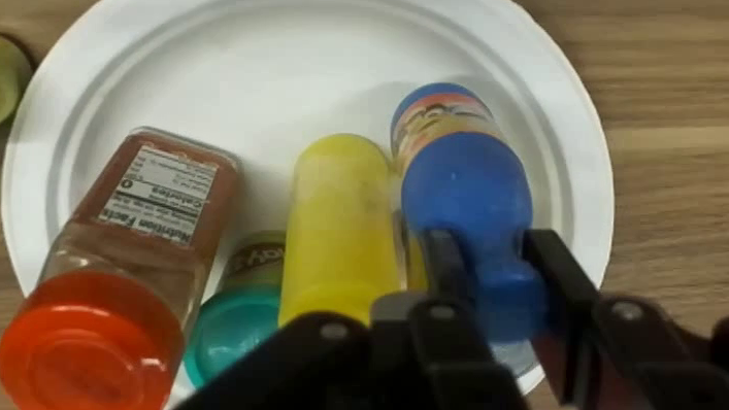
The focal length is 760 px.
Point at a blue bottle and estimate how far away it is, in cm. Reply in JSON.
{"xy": [459, 165], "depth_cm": 18.0}
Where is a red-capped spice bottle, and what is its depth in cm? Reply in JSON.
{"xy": [92, 343], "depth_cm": 18.1}
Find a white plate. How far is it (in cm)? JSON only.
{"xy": [257, 49], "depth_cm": 25.8}
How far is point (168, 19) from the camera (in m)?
0.237
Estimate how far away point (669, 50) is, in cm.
26.2
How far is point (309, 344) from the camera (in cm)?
11.6
